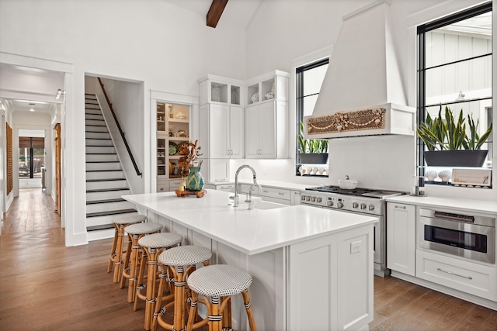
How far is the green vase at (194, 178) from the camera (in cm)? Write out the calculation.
Edges: (194, 166), (194, 191)
Real size ≈ 28.3 cm
Apparent size = 191 − 166 = 25 px
Focal length ≈ 300 px
Depth = focal length × real size ÷ apparent size = 300 × 28.3 ÷ 25 = 339.6 cm
